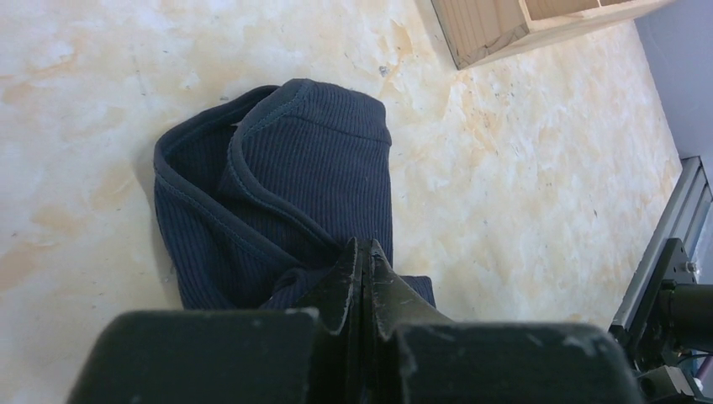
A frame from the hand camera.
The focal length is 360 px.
**Question:** Checking: how far is the spot at column 50, row 213 from the spot at column 360, row 156?
(1) 11.1 cm
(2) 38.9 cm
(3) 20.8 cm
**Answer:** 1

**Question:** Which one is deeper in the image, the spot at column 448, row 249 or the spot at column 541, row 199?
(1) the spot at column 541, row 199
(2) the spot at column 448, row 249
**Answer:** 1

**Question:** Estimate depth: the spot at column 162, row 42.
(1) 6.0 cm
(2) 8.9 cm
(3) 13.3 cm
**Answer:** 3

**Question:** If I drew a straight line from the spot at column 11, row 163 to the spot at column 448, row 249, how long would it be?
(1) 18.6 cm
(2) 12.2 cm
**Answer:** 1

**Question:** When you look at this photo, can you tell me which of the two, the spot at column 11, row 163 or the spot at column 360, row 156, is positioned farther away from the camera that took it?
(1) the spot at column 11, row 163
(2) the spot at column 360, row 156
**Answer:** 2

**Question:** What's the z-distance of the spot at column 194, row 22 from the camera?
(1) 14.1 cm
(2) 23.4 cm
(3) 38.8 cm
(4) 8.5 cm
**Answer:** 1

